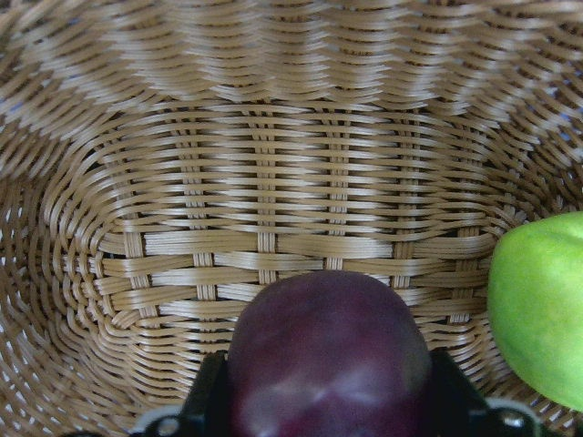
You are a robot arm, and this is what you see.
Prompt: What is the full left/right, up/down, forward/back move of the jaws toward the wicker basket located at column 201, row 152 (centimeters)? Positive means right and up and forward.
Response: -5.4, +8.6, +4.0

Prompt: I'd like the distance from the camera to the dark purple apple. [centimeters]
Response: 12.3

Prompt: Which direction, up or down in its own view, must the hand go to point right at the dark purple apple?
Response: up

